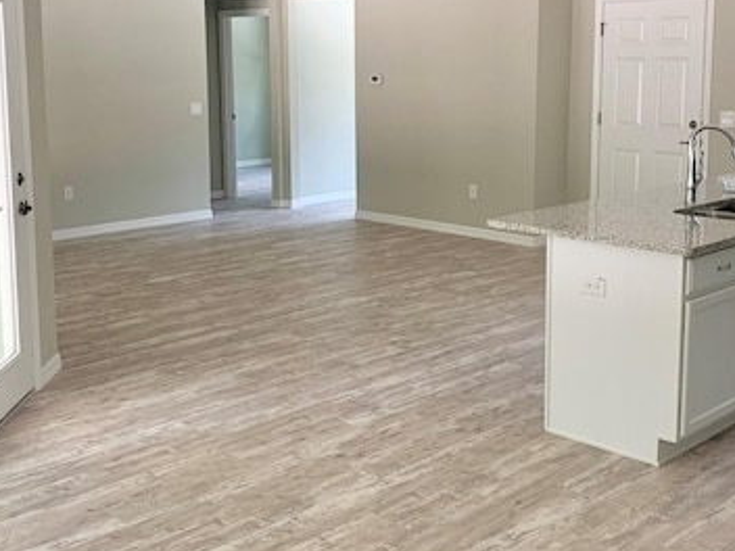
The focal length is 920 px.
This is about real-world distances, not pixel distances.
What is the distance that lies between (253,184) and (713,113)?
6.27 metres

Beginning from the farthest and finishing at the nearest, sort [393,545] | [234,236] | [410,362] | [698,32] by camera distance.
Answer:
[234,236]
[698,32]
[410,362]
[393,545]

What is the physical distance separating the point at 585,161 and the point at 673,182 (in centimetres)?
86

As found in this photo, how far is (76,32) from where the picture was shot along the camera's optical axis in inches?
310

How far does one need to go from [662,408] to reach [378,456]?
1.13 m

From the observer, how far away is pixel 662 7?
717 centimetres

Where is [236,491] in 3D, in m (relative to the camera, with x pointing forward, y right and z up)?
(3.48, -0.48, -0.80)

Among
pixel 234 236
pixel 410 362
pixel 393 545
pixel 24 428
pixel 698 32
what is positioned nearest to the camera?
pixel 393 545

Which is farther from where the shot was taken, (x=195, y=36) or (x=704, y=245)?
(x=195, y=36)

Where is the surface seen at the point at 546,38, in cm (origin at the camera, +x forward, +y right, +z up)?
(755, 148, 197)

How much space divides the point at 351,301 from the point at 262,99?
7.17m

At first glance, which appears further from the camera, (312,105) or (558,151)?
(312,105)

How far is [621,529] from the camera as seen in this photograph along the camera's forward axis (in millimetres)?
3212

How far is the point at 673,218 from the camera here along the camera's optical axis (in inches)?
156

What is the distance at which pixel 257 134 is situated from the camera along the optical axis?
514 inches

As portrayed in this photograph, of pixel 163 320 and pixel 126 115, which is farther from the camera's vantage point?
pixel 126 115

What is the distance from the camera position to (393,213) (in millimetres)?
9000

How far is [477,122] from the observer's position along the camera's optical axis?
319 inches

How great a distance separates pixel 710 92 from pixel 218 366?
4.45m

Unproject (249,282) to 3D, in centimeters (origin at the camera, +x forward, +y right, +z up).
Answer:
(665, -85, -5)

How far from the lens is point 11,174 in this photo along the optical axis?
4.20 m

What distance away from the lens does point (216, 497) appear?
3.43 meters

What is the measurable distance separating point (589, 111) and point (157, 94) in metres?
3.95
